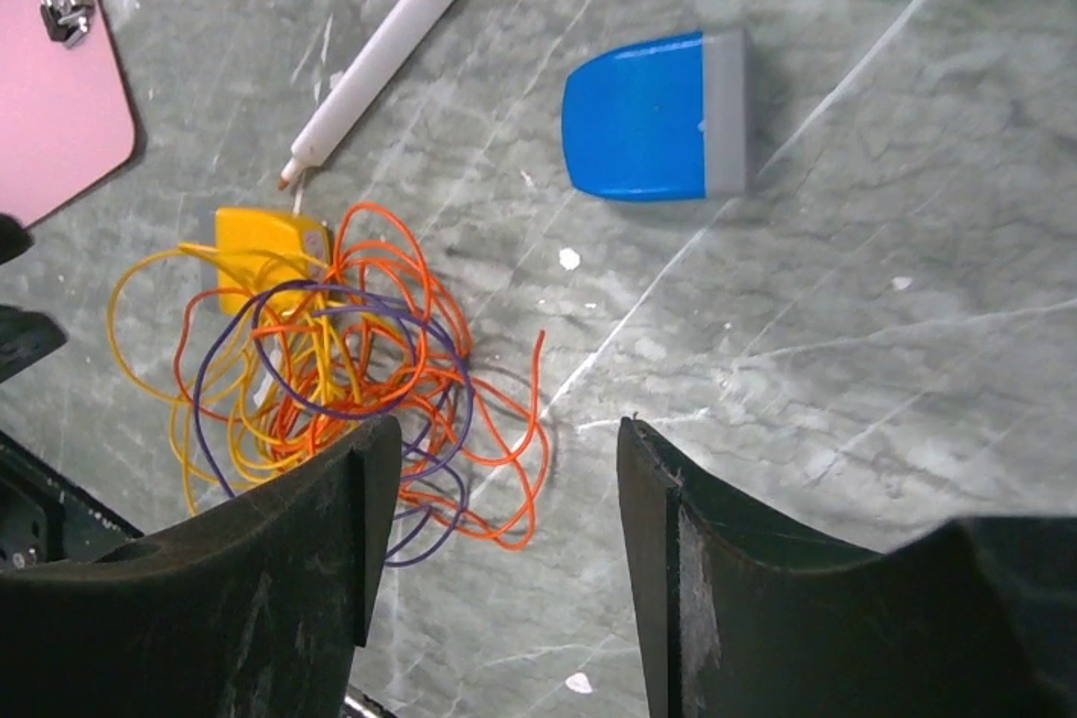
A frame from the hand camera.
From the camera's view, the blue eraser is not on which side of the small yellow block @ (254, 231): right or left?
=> Left
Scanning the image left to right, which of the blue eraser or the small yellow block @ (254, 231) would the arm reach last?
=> The blue eraser
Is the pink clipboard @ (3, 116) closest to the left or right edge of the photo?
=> Left
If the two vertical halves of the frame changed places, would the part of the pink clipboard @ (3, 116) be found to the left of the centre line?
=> No
